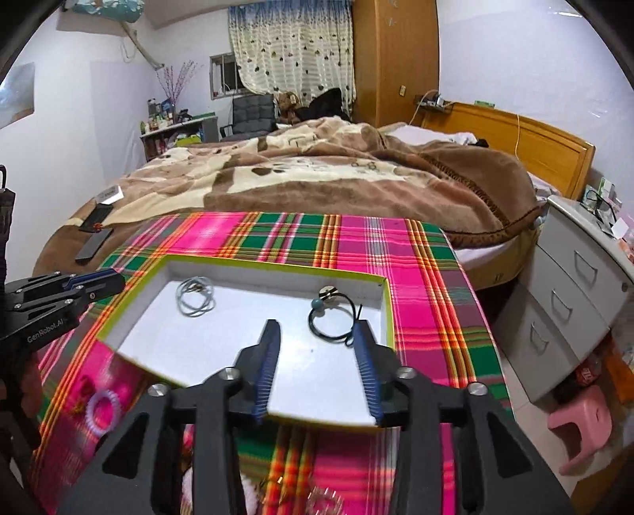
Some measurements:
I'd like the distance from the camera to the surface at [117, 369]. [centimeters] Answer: approximately 17.6 centimeters
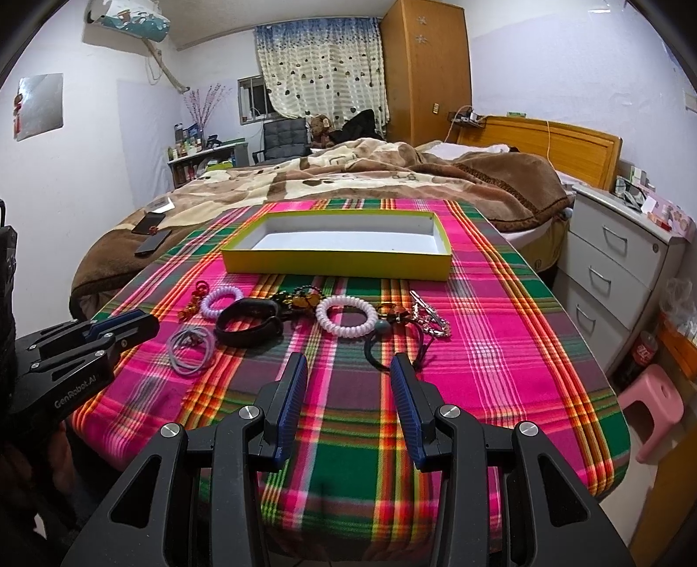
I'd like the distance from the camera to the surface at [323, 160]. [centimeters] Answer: approximately 139.3 centimeters
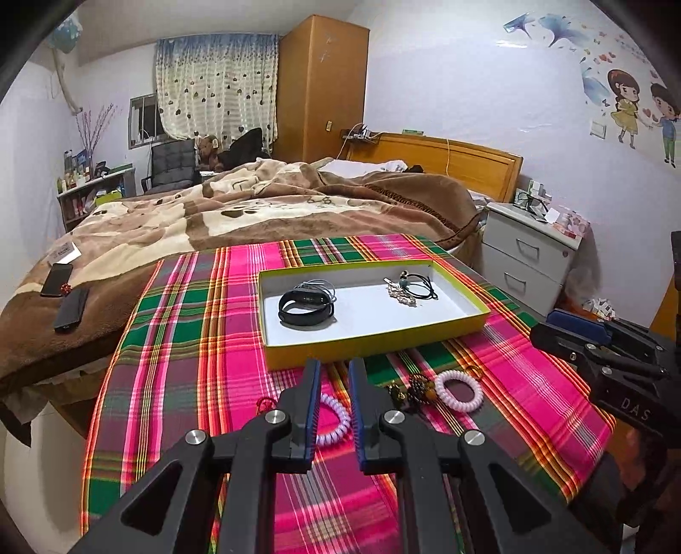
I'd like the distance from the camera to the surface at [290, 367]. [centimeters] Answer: approximately 24.6 centimeters
